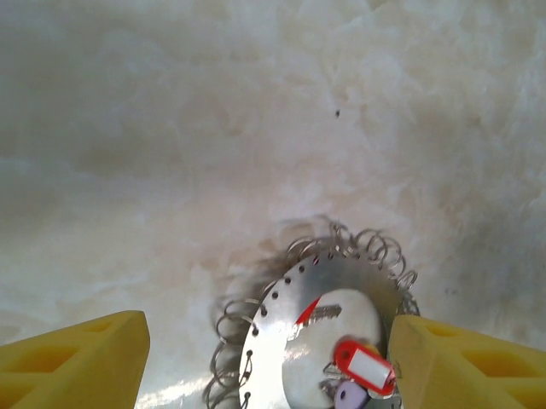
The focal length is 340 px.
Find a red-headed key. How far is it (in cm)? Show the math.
Pixel: (363, 365)
Endpoints: (356, 383), (374, 353)
Size in pixels = √((374 − 356)² + (383 − 353)²) = 35 px
True size ≈ 2.2 cm
Distance from the camera = focal length × true size / size in pixels = 340 × 2.2 / 35 = 21.4 cm
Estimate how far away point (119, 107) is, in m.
0.167
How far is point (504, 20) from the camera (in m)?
0.321
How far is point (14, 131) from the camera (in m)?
0.148
